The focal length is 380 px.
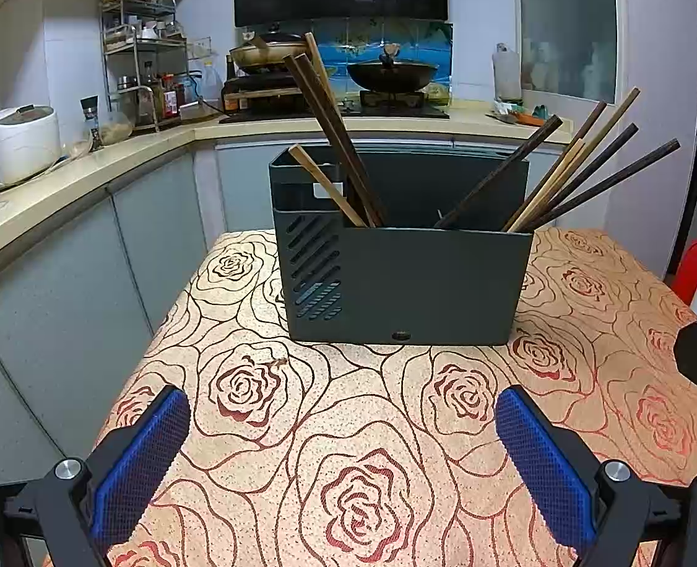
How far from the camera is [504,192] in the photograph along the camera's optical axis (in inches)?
11.87

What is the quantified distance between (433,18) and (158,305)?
140.4 cm

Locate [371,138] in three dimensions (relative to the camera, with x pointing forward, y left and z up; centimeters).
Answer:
(106.2, -6.7, 42.4)

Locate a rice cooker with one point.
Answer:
(15, 142)

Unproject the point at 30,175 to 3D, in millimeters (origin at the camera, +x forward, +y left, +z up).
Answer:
(716, 839, 289)

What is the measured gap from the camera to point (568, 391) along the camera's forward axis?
27.6cm

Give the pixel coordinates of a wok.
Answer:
[390,75]

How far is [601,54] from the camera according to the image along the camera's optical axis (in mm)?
730

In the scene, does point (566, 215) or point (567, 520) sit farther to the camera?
point (566, 215)

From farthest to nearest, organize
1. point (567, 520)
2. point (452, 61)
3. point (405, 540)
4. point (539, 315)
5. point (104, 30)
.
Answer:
point (452, 61)
point (104, 30)
point (539, 315)
point (405, 540)
point (567, 520)

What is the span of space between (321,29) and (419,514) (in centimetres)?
165.6

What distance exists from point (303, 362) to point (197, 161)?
101.8 cm

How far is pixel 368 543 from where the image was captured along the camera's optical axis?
0.18 m

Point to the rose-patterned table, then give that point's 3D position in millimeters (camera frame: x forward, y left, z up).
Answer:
(353, 493), at (215, -4, -132)

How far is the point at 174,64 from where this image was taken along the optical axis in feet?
4.34

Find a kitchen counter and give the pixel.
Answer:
[0, 220]

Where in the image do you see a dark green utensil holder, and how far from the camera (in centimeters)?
(402, 282), 30.8 centimeters

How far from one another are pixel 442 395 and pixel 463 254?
112 mm

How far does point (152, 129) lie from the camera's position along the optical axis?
1.16 meters

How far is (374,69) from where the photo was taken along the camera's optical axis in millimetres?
1085

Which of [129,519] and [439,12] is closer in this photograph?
[129,519]

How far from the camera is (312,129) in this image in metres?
1.05
